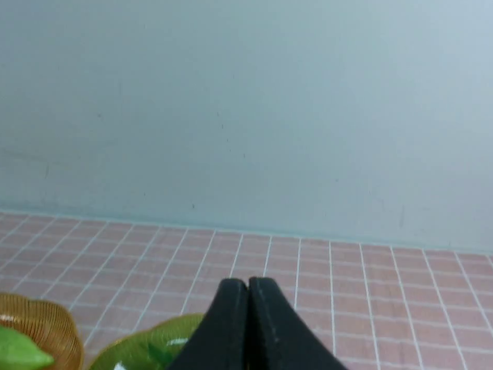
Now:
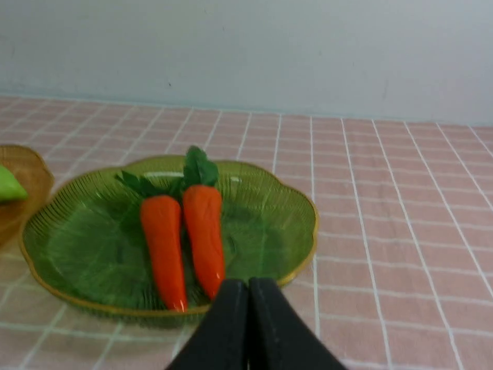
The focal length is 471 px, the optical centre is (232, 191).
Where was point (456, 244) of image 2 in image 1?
out of view
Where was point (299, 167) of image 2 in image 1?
[318, 313]
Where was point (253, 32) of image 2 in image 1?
[273, 166]
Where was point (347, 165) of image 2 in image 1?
[366, 311]
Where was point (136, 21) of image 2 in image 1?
[163, 155]
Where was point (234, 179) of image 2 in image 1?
hidden
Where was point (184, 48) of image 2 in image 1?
[207, 178]
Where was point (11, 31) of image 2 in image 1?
[47, 160]
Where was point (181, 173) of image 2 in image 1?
hidden
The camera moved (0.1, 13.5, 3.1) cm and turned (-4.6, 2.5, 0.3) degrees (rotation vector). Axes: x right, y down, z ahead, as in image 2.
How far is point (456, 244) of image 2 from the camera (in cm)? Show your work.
Same point in image 1: out of view, so can't triangulate
Estimated depth ≈ 44.7 cm
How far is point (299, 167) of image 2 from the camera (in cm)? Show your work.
Same point in image 1: (318, 313)
Lens distortion: small
Without the rotation = (318, 313) rotated by (4.6, -2.5, -0.3) degrees = (296, 272)
Shift in y = 272 - 167 = 105 px
Pixels from centre = 272 - 191 = 81 px
Depth = (focal length × move down - pixels from centre × move ahead) / shift = (471 × 13.5 - 81 × 3.1) / 105 = (6358.5 - 251.1) / 105 = 6107.4 / 105 = 58.2 cm
